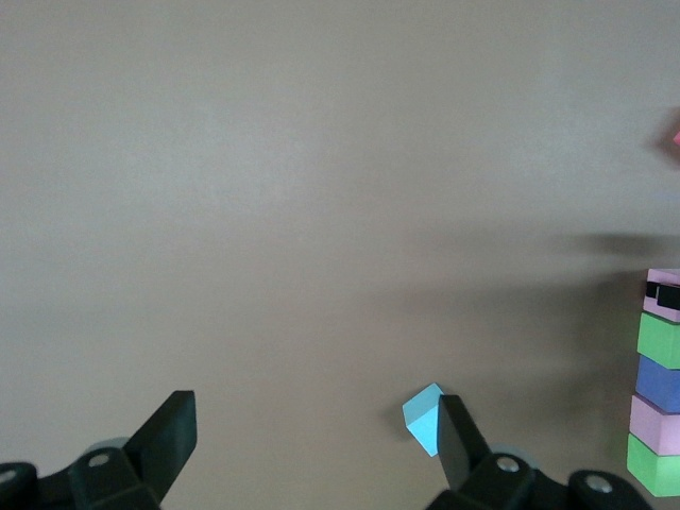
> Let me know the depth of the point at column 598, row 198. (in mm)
565
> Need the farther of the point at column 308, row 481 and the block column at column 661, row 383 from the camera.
point at column 308, row 481
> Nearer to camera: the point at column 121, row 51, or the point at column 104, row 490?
point at column 104, row 490
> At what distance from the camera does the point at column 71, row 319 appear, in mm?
613
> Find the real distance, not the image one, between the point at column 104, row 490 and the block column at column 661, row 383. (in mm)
682
